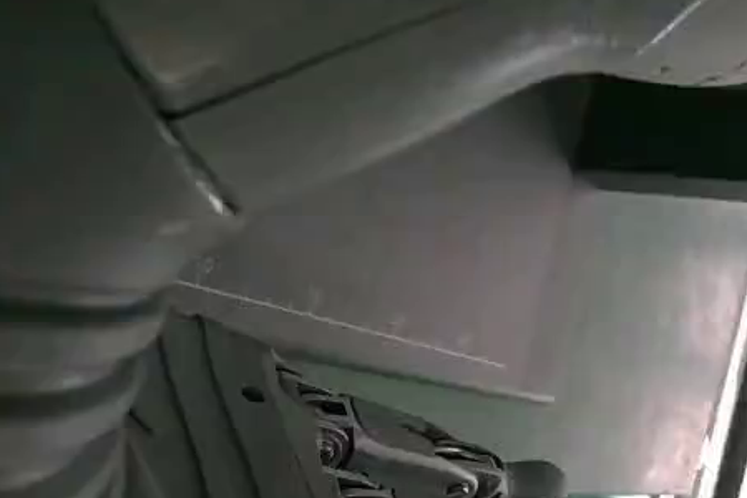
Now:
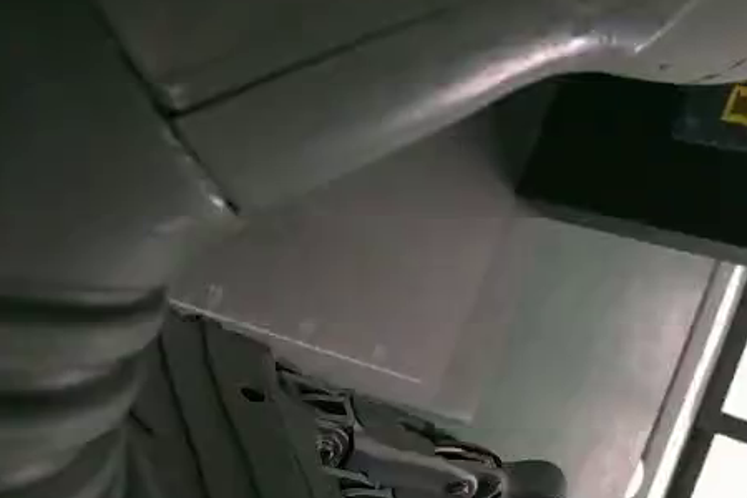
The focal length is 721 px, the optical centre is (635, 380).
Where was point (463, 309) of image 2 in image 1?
[533, 289]
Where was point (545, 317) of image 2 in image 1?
[607, 291]
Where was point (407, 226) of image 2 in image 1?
[474, 209]
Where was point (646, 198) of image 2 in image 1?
[704, 152]
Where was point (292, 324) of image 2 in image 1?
[381, 317]
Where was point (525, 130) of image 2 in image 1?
[571, 102]
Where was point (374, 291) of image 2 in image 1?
[451, 277]
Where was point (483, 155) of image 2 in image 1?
[536, 131]
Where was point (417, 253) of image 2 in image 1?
[486, 235]
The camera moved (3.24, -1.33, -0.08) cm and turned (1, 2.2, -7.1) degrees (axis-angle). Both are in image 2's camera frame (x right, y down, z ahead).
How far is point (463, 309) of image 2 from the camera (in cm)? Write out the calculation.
Match in image 1: (533, 289)
Lens distortion: small
Corrected for the turn = (533, 289) rotated by (-1, -2.2, 7.1) degrees = (516, 288)
Shift in x = 516 − 463 = 53 px
Pixels from centre = 516 − 635 = -119 px
Depth = (focal length × move right − pixels from centre × move ahead) ÷ shift = (721 × 3.24 − (-119) × (-0.08)) ÷ 53 = (2336.04 − 9.52) ÷ 53 = 2326.52 ÷ 53 = 43.9 cm
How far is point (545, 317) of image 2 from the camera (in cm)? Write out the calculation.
Match in image 1: (607, 291)
Lens distortion: small
Corrected for the turn = (607, 291) rotated by (-1, -2.2, 7.1) degrees = (590, 299)
Shift in x = 590 − 545 = 45 px
Pixels from centre = 590 − 635 = -45 px
Depth = (focal length × move right − pixels from centre × move ahead) ÷ shift = (721 × 3.24 − (-45) × (-0.08)) ÷ 45 = (2336.04 − 3.6) ÷ 45 = 2332.44 ÷ 45 = 51.8 cm
